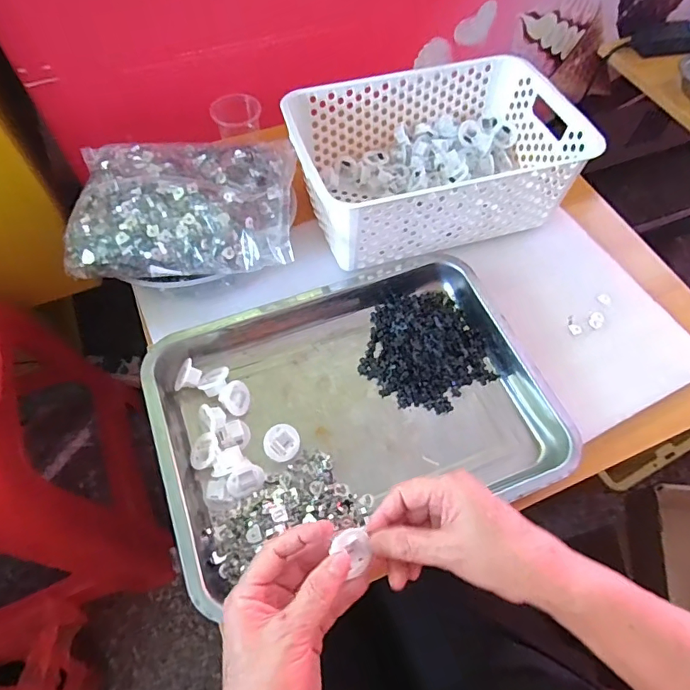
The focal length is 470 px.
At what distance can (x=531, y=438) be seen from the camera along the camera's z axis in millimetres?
483

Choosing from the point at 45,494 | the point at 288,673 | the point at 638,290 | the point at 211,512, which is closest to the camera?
the point at 288,673

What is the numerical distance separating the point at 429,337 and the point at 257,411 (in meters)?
0.20

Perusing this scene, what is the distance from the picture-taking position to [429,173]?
2.070 ft

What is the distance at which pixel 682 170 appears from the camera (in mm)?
1247

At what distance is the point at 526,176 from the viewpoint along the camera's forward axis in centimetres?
51.5

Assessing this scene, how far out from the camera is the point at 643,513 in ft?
2.00

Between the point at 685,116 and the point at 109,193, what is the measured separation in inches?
33.61

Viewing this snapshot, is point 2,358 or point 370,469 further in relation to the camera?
point 2,358

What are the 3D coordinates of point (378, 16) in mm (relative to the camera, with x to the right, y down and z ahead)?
(45, -444, 638)

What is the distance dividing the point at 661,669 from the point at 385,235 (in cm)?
43.3

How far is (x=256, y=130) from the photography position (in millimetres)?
678

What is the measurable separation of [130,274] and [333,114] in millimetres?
325

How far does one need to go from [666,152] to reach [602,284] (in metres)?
0.99

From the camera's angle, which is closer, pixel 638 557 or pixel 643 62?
pixel 638 557

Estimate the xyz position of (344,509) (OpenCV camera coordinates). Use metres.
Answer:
(-0.001, 0.151, 0.436)

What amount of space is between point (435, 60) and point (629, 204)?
0.98m

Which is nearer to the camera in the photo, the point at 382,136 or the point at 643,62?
the point at 382,136

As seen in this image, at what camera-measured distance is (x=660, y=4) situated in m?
0.82

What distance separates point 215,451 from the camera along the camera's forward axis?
1.435 feet

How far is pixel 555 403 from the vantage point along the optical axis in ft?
1.50

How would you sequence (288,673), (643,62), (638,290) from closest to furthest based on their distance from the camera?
(288,673), (638,290), (643,62)

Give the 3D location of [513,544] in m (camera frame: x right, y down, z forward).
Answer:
(0.111, 0.131, 0.312)
